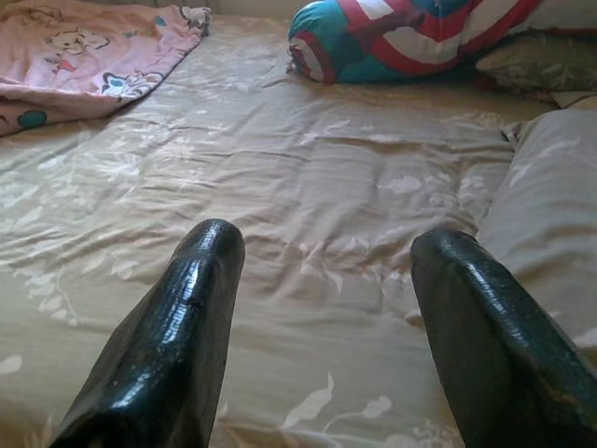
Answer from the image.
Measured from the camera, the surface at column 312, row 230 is 565 mm away.
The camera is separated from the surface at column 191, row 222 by 570 mm.
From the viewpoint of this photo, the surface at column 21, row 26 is 1139 mm away.
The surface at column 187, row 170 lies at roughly 676 mm from the camera.
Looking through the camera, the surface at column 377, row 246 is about 541 mm away.
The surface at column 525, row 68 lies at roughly 853 mm from the camera.
